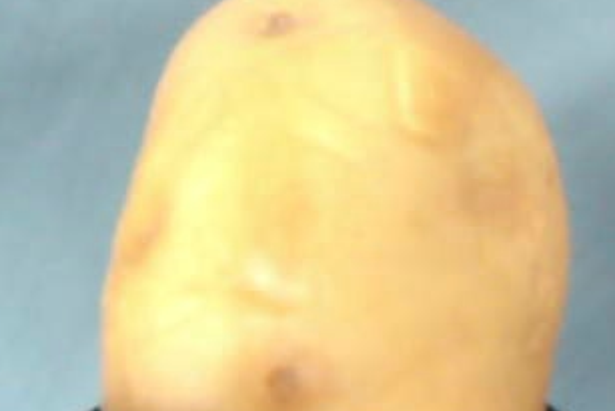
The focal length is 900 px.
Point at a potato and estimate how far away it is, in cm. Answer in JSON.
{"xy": [339, 281], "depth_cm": 11.5}
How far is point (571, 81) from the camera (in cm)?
31.7
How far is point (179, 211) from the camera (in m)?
0.122
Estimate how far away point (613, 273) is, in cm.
31.3
